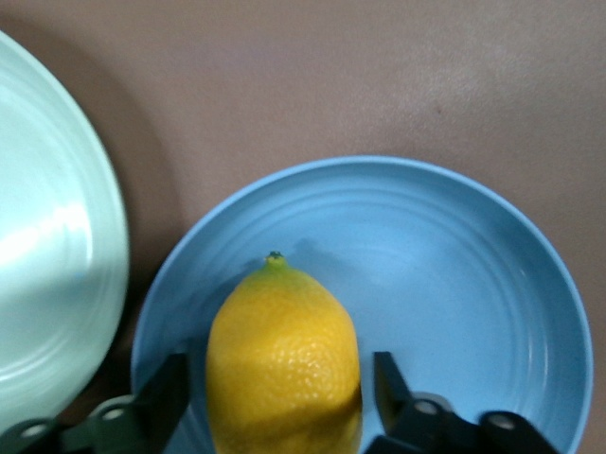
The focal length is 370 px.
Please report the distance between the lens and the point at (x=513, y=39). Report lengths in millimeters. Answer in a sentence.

It's about 156 millimeters away.

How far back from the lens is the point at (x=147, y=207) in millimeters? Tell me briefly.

Looks like 166 millimeters.

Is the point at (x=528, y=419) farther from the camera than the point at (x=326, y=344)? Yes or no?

Yes.

